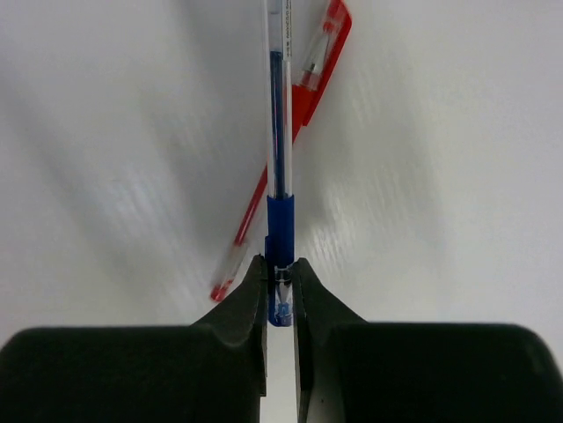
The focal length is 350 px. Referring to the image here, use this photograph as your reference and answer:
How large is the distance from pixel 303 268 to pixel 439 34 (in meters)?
0.113

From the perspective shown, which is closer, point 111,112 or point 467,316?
point 111,112

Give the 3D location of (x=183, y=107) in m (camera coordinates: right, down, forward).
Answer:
(-0.045, -0.047, 0.150)

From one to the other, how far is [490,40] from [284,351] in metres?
0.183

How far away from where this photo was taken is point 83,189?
16.0cm

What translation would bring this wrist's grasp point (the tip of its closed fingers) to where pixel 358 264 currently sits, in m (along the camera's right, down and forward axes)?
(0.039, 0.004, 0.031)

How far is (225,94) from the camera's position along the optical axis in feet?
0.487

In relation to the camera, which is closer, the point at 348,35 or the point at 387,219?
the point at 348,35

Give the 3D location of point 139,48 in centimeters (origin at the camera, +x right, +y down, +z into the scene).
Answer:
(-6.1, -6.9, 14.1)

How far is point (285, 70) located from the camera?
0.122m

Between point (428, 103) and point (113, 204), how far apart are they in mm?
153

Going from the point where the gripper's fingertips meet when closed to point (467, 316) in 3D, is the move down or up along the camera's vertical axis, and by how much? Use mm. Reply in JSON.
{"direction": "down", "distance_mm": 36}

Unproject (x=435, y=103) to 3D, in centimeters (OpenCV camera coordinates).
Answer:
(6.6, -5.0, 15.3)

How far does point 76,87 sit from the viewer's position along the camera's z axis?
14.5cm

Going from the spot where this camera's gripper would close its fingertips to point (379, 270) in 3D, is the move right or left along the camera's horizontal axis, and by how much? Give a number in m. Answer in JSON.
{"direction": "right", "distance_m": 0.051}

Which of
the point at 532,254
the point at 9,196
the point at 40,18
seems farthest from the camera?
the point at 532,254

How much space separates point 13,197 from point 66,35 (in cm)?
7.8

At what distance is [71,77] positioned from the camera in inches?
5.65

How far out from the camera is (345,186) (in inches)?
6.50

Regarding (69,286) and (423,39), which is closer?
(423,39)

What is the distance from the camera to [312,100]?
0.489 feet

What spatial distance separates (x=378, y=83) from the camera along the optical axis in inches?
5.89

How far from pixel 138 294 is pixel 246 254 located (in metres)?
0.062

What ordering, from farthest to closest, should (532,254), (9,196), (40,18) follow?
(532,254) → (9,196) → (40,18)

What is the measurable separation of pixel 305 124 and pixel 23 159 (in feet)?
0.420

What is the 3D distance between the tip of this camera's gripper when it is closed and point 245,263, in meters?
0.034

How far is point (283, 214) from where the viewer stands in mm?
132
